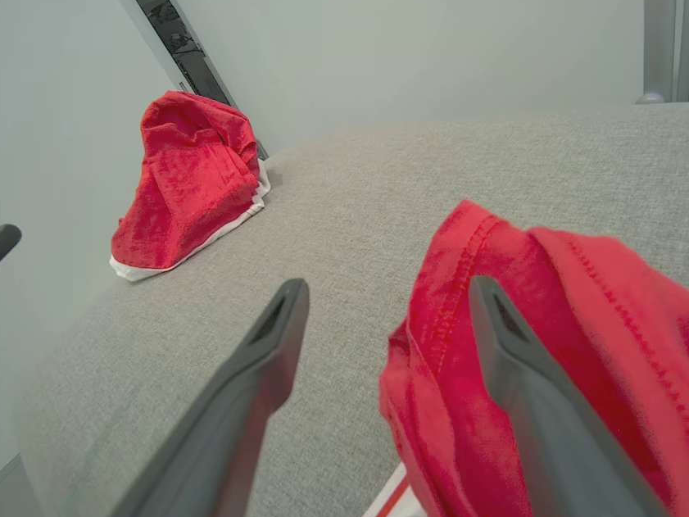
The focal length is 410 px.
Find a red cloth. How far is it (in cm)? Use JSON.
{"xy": [197, 186], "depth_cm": 41.1}
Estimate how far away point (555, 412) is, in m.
0.069
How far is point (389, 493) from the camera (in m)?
0.164
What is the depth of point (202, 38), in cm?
102.0
